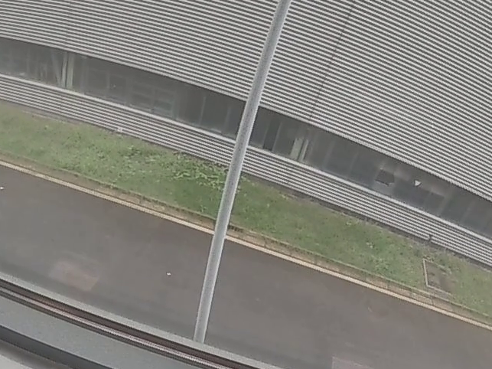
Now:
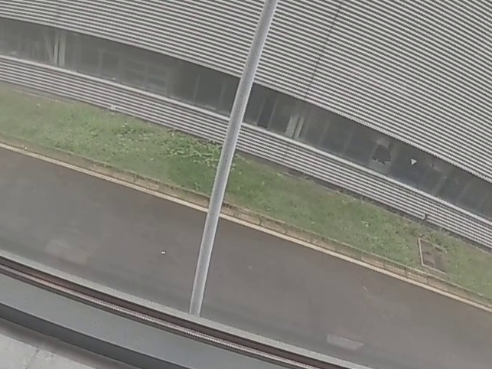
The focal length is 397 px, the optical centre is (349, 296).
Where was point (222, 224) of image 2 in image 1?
[227, 247]
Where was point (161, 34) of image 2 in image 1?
[167, 59]
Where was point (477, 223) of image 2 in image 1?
[481, 244]
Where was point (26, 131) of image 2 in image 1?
[33, 153]
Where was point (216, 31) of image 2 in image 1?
[221, 55]
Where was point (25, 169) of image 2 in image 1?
[32, 191]
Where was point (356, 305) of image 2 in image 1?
[362, 327]
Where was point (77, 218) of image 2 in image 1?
[83, 241]
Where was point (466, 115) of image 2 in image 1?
[469, 137]
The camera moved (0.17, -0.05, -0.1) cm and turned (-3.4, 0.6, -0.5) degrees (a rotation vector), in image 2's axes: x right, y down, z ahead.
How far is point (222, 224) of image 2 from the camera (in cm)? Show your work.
Same point in image 1: (227, 247)
Lens distortion: small
Without the rotation = (227, 247) rotated by (3.4, -0.6, 0.5) degrees = (222, 222)
Parallax in y = 222 - 224 = -2 px, too small to triangulate
Depth ≈ 51.6 cm
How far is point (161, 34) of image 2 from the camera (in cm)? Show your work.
Same point in image 1: (167, 59)
Lens distortion: too large to triangulate
Depth ≈ 35.8 cm
